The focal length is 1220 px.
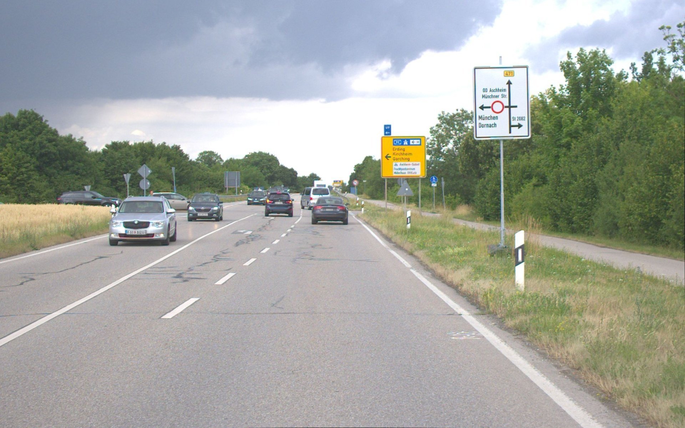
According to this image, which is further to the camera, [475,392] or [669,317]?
[669,317]

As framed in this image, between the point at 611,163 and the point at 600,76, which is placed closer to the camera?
the point at 611,163

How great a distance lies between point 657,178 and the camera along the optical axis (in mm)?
36982

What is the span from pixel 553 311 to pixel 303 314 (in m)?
3.36

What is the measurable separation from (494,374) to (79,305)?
799 cm

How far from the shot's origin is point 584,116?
180 ft

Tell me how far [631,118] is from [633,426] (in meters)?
40.2

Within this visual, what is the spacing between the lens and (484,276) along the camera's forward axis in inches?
832

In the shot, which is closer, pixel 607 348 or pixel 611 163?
pixel 607 348

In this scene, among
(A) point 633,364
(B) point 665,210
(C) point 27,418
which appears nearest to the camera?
(C) point 27,418

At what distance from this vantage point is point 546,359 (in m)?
11.3

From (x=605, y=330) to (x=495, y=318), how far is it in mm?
3040

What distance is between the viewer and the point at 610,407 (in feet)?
28.7

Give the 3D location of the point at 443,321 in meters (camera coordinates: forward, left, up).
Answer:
(14.68, -1.24, -1.34)

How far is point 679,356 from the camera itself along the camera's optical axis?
1073cm

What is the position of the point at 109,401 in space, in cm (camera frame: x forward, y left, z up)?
(892, 168, -139)

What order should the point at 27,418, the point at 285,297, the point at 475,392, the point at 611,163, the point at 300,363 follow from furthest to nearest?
the point at 611,163 → the point at 285,297 → the point at 300,363 → the point at 475,392 → the point at 27,418

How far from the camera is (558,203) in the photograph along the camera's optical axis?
170ft

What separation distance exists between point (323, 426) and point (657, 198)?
30655 mm

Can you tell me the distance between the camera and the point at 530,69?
26.8m

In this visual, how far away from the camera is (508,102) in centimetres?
2683

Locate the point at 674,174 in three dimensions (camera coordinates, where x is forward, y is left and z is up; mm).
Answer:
(36644, -10004, 1060)

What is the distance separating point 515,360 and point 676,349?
1.44 m
